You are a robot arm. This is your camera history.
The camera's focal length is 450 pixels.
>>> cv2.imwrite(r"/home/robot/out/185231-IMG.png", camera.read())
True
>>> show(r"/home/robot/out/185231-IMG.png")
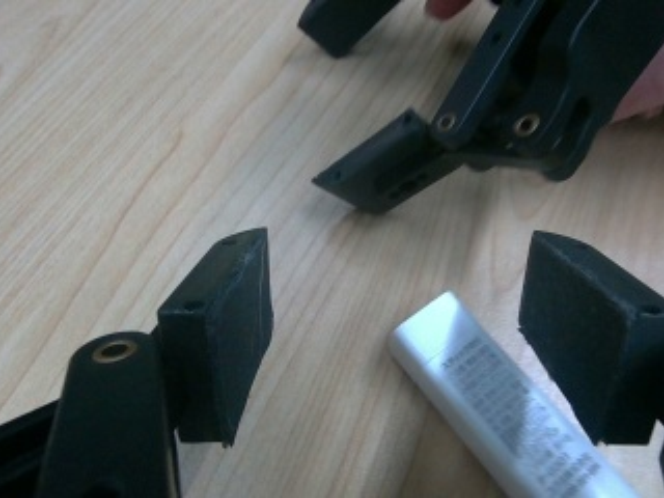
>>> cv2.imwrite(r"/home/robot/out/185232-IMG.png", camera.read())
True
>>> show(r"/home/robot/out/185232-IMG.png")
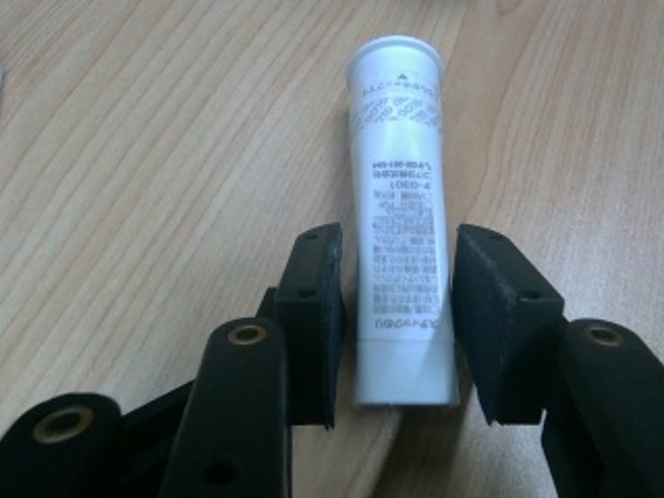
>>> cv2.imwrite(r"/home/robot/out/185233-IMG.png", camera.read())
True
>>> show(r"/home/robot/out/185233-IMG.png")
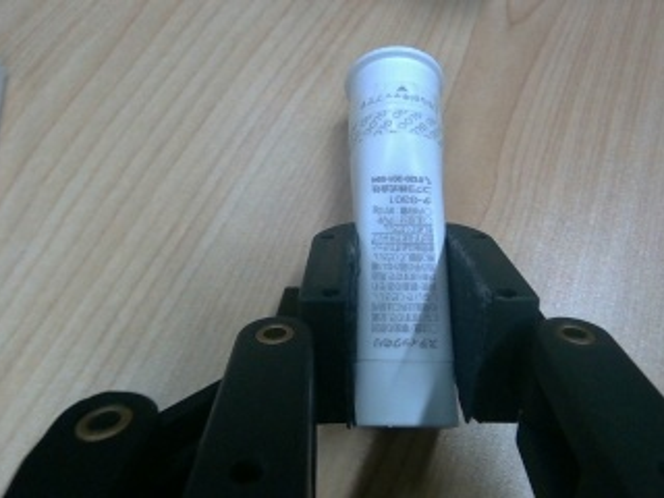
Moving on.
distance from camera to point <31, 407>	10.4 cm
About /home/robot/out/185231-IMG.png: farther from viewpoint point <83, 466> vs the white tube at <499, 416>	The white tube at <499, 416>
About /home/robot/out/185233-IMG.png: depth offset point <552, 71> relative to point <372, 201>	4.6 cm
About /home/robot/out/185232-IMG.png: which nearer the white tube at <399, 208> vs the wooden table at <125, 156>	The white tube
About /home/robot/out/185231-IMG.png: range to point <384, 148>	12.3 cm
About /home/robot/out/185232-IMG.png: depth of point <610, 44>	14.1 cm
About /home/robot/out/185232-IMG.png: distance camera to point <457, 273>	9.3 cm
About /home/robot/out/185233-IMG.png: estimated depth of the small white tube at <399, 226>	9.0 cm
